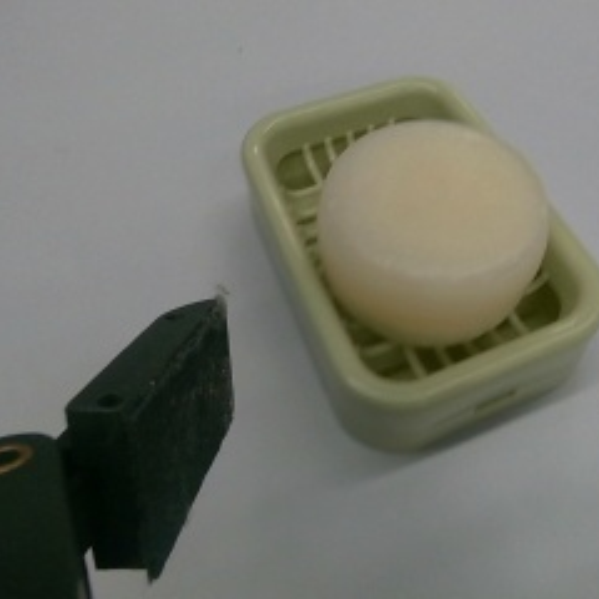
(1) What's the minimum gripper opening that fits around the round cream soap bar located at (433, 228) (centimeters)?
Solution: I'd estimate 6.4 cm.
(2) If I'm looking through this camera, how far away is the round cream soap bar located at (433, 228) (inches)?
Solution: About 5.7 in.
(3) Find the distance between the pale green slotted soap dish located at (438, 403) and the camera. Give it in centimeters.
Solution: The depth is 14.4 cm.
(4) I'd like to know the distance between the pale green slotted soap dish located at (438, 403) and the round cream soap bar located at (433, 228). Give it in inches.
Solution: I'd say 1.8 in.
